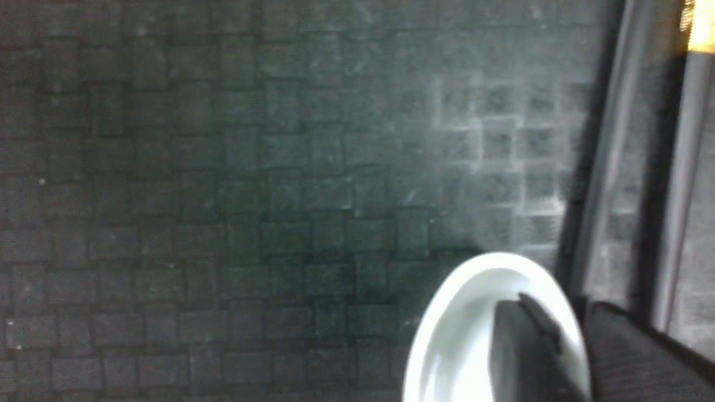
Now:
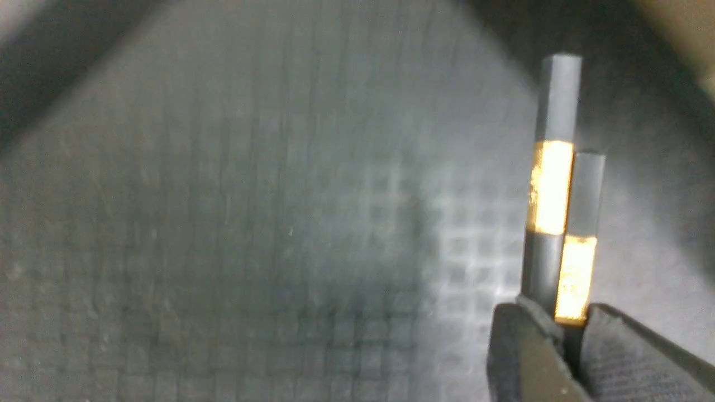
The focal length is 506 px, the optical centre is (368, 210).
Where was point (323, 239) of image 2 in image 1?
out of view
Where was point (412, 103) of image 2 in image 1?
out of view
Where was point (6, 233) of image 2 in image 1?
out of view
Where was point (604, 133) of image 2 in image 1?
out of view
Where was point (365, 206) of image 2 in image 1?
out of view
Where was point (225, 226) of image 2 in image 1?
out of view
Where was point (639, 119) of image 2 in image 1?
out of view
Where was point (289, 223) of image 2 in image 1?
out of view
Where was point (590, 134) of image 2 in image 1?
out of view
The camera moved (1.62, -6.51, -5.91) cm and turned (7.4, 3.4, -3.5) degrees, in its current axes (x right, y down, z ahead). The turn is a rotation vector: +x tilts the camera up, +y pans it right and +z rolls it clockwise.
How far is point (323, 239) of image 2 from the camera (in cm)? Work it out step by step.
In image 1: out of view, so can't triangulate
Estimated depth ≈ 18.9 cm
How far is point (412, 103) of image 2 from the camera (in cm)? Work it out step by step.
In image 1: out of view, so can't triangulate
Estimated depth ≈ 19.4 cm
